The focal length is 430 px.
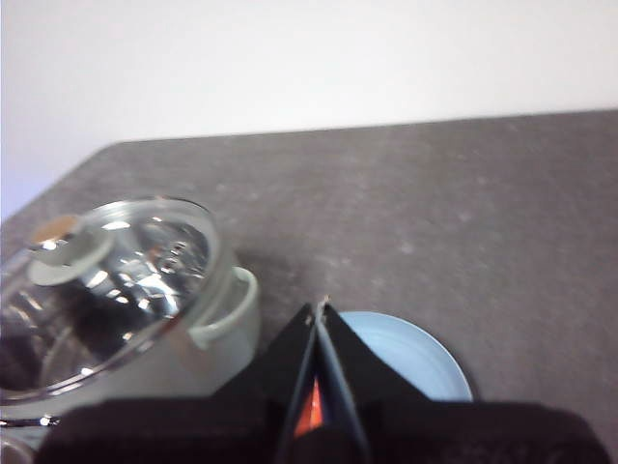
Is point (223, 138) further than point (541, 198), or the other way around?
point (223, 138)

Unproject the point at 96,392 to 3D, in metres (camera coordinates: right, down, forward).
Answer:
(-0.152, 0.112, 0.302)

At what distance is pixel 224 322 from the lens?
0.331m

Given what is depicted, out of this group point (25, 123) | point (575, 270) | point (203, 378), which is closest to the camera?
point (203, 378)

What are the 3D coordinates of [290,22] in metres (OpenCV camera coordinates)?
(-0.045, -0.355, 0.747)

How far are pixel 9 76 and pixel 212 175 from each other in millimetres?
615

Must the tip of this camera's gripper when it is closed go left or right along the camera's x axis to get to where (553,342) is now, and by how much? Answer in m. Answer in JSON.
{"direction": "right", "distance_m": 0.211}

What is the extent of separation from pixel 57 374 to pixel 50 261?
135 millimetres

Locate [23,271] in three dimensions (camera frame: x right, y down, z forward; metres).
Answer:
(-0.284, 0.039, 0.424)

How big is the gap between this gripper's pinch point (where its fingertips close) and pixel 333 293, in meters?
0.369

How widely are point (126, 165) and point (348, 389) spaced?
3.113 ft

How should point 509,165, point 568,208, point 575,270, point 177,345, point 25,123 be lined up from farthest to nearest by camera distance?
point 25,123, point 509,165, point 568,208, point 575,270, point 177,345

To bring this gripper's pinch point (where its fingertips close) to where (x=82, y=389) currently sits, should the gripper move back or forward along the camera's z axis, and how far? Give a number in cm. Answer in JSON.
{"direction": "forward", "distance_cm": 16.3}

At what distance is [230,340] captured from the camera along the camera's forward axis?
1.201 ft

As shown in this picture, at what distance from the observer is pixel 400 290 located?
47.9cm

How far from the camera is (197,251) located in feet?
1.478

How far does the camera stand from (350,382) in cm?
8.5

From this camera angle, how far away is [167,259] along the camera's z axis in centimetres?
48.3

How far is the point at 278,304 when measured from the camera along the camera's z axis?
503mm

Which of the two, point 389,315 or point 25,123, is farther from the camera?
point 25,123

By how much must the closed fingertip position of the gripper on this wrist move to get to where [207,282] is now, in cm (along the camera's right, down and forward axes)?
(-8.9, 1.6, 21.8)

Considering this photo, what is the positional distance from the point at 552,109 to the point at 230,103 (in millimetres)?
588

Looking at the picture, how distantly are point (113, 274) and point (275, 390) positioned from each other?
45.1 centimetres

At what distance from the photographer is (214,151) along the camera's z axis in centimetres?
88.2

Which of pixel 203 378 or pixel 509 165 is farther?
pixel 509 165

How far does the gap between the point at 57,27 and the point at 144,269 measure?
68.9 centimetres

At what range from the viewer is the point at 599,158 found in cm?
58.0
